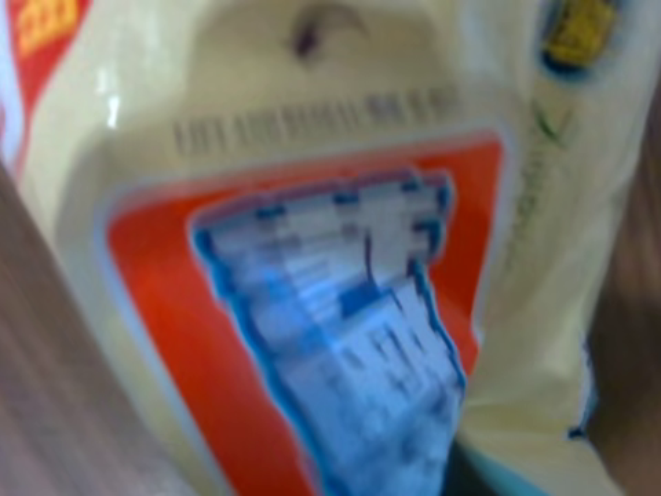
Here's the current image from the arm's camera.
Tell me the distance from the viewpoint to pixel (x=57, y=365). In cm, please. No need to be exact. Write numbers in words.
eleven centimetres

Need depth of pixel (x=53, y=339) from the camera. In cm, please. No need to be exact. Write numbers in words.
eleven centimetres

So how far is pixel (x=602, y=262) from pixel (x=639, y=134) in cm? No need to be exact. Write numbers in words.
three centimetres

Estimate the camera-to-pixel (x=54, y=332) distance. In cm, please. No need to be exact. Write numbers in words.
eleven centimetres

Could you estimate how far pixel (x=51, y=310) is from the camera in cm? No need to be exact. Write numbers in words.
eleven centimetres

